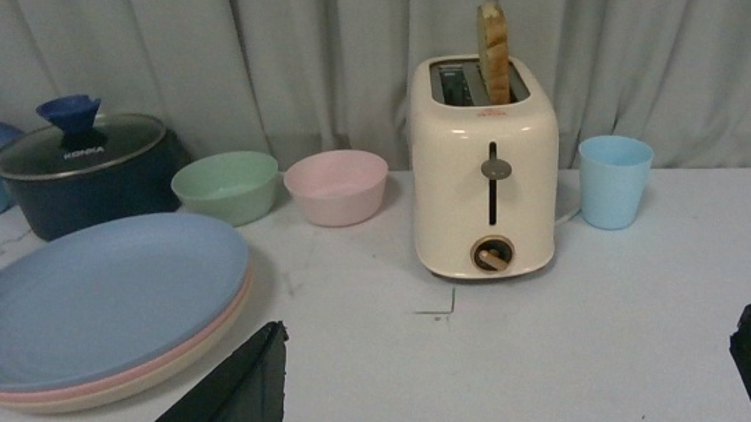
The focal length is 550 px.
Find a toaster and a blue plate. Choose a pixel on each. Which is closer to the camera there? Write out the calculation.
Toaster: at (484, 159), depth ≈ 44.6 cm
Blue plate: at (121, 291), depth ≈ 50.5 cm
Compare the depths: 44.6 < 50.5
Closer: toaster
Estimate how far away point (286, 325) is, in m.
0.473
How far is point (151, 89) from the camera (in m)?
0.649
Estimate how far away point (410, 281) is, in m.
0.521
